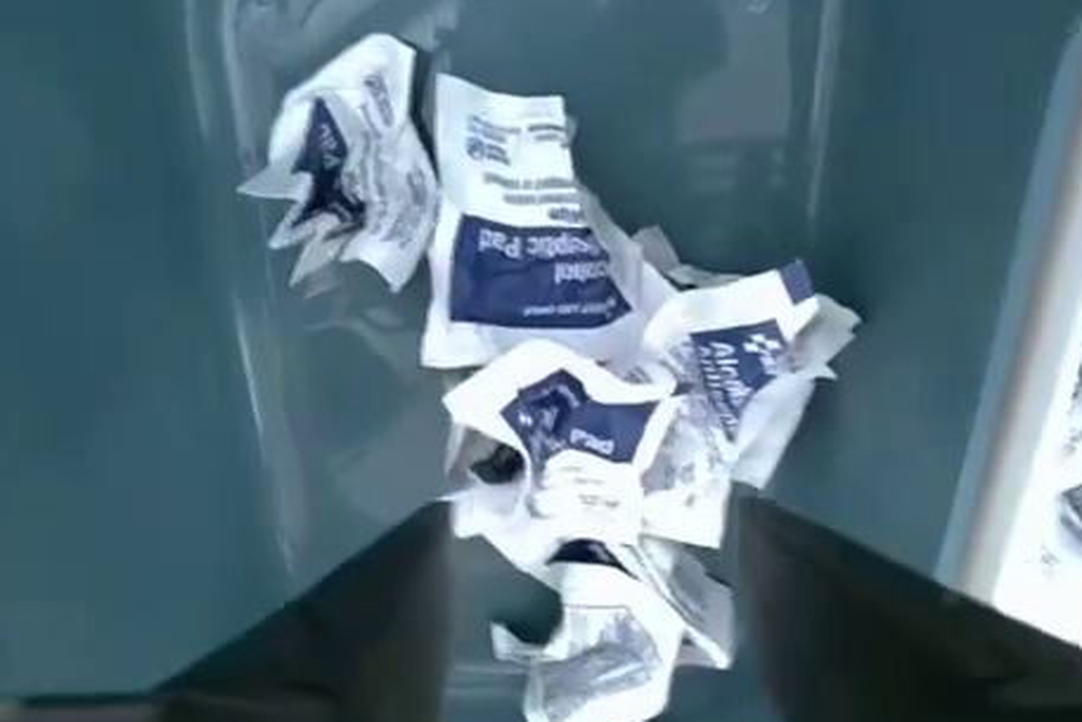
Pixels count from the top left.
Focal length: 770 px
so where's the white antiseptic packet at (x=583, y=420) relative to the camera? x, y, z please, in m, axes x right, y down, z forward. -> (0.011, 0.005, 0.129)
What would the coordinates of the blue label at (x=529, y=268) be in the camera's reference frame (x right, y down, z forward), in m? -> (0.002, -0.020, 0.125)
